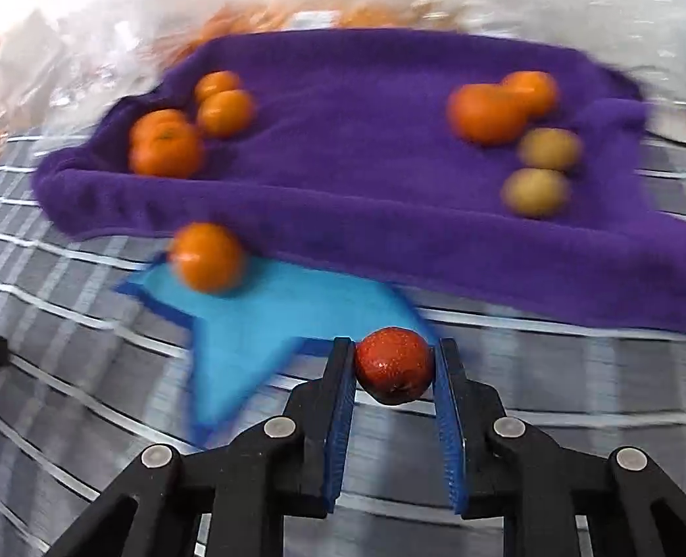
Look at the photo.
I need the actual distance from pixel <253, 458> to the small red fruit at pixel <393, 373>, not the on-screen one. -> ~1.9 in
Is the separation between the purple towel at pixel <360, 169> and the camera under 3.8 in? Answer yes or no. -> no
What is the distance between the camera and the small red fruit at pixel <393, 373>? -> ~4.3 in
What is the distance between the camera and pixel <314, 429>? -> ~3.3 in
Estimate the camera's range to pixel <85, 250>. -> ~8.5 in
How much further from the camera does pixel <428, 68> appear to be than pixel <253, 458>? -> ~7.8 in
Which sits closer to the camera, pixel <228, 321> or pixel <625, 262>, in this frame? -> pixel <625, 262>
